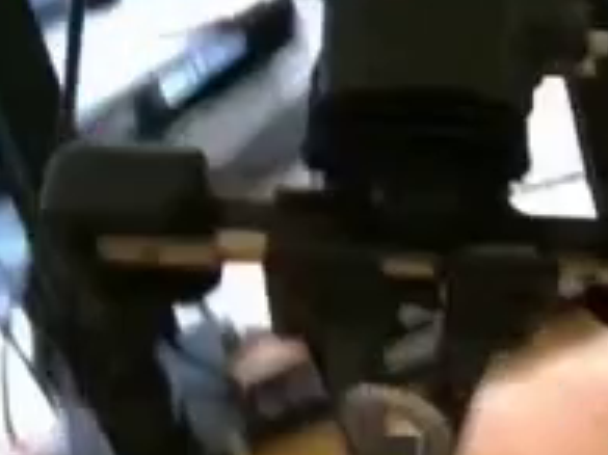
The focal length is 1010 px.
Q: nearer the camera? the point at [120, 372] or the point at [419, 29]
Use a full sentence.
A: Out of the point at [120, 372] and the point at [419, 29], closest to the camera is the point at [419, 29].
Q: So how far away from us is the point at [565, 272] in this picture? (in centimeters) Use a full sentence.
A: The point at [565, 272] lies at roughly 27.0 cm from the camera.
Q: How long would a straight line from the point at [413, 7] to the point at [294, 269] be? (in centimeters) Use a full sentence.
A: A string stretched from the point at [413, 7] to the point at [294, 269] would measure 7.5 cm.
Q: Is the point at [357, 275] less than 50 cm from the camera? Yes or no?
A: yes
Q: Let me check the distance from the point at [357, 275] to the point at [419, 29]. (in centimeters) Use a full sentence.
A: The Euclidean distance from the point at [357, 275] to the point at [419, 29] measures 6.6 cm.
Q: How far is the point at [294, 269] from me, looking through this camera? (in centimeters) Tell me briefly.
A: The point at [294, 269] is at a depth of 27.3 cm.
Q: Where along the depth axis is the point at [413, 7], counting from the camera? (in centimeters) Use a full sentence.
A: The picture puts the point at [413, 7] at a depth of 25.3 cm.
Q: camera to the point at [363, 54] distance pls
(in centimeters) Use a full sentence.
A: From the viewpoint of this photo, the point at [363, 54] is 25.5 cm away.
